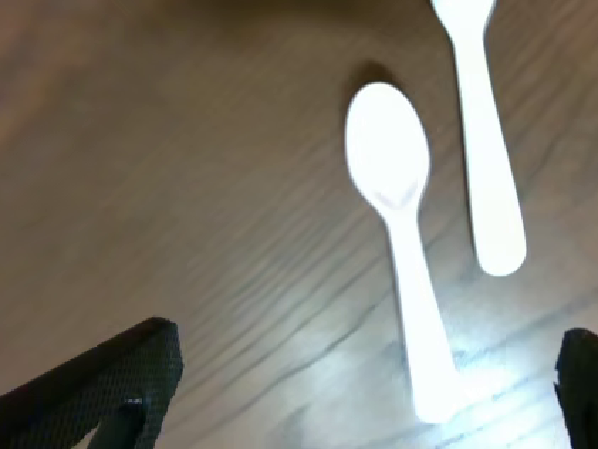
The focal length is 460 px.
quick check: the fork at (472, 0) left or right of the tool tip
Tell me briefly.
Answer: Right, judging by the image.
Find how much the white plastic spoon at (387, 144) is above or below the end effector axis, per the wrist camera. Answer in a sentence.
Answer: Shift 8 mm up to line up.
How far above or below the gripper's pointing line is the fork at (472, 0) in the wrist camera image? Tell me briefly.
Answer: Looks like 64 mm up.
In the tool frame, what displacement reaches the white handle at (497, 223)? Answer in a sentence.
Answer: Go 58 mm right, 27 mm down and 108 mm forward.
